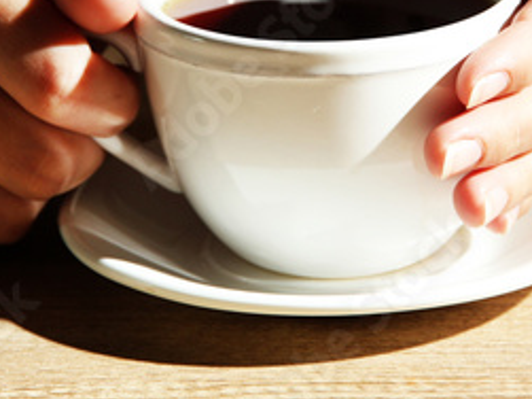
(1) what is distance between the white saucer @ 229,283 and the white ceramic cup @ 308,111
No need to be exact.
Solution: 7cm
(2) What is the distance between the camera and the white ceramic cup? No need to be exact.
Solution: 43cm
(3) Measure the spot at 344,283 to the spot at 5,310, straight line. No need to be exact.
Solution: 10cm
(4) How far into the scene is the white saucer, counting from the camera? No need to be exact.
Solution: 47cm
